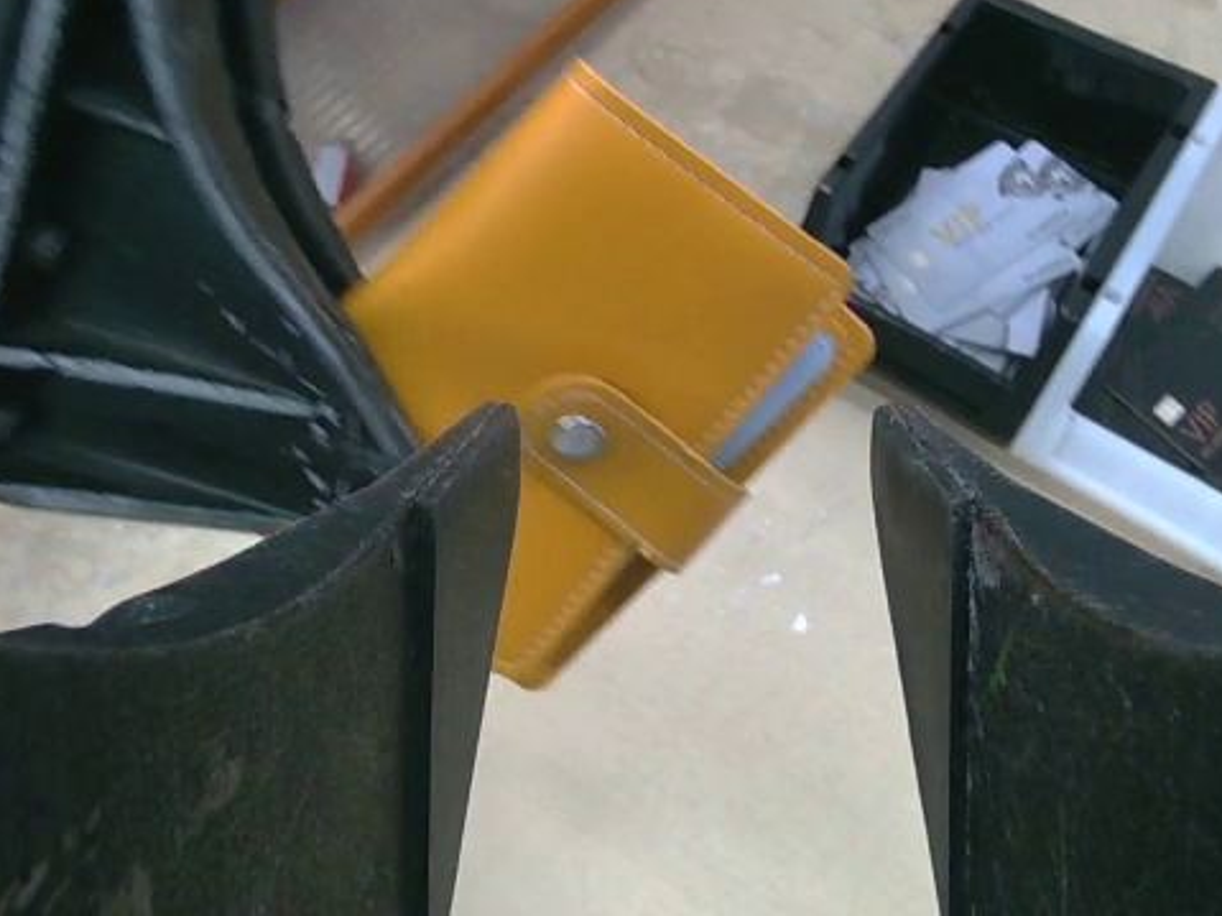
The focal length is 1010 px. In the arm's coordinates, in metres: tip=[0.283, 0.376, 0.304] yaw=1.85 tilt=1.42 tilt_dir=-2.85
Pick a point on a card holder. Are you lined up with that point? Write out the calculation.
Card holder: pixel (595, 284)
Spot straight below the gripper: (710, 506)
Offset right in the picture: about -0.017 m
Offset up in the picture: about 0.030 m
Picture right, in the arm's axes = (cos(yaw), sin(yaw)) = (cos(1.85), sin(1.85)) = (-0.276, 0.961)
Picture up, in the arm's axes = (-sin(yaw), cos(yaw)) = (-0.961, -0.276)
Move = offset right * picture right + offset up * picture up = -0.017 * (-0.276, 0.961) + 0.030 * (-0.961, -0.276) = (-0.024, -0.025) m
Target = tip + move = (0.283, 0.376) + (-0.024, -0.025) = (0.259, 0.351) m
Length of the move = sqrt((-0.024)^2 + (-0.025)^2) = 0.035 m
Lined up (within 0.02 m)? 0.035 >= 0.02, so no
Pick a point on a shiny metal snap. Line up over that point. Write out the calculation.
Shiny metal snap: pixel (577, 437)
Spot straight below the gripper: (710, 506)
Offset right in the picture: about -0.023 m
Offset up in the picture: about 0.009 m
Picture right, in the arm's axes = (cos(yaw), sin(yaw)) = (cos(1.85), sin(1.85)) = (-0.276, 0.961)
Picture up, in the arm's axes = (-sin(yaw), cos(yaw)) = (-0.961, -0.276)
Move = offset right * picture right + offset up * picture up = -0.023 * (-0.276, 0.961) + 0.009 * (-0.961, -0.276) = (-0.002, -0.025) m
Target = tip + move = (0.283, 0.376) + (-0.002, -0.025) = (0.281, 0.351) m
Length of the move = sqrt((-0.002)^2 + (-0.025)^2) = 0.025 m
Lined up to begin with (within 0.02 m)? 0.025 >= 0.02, so no
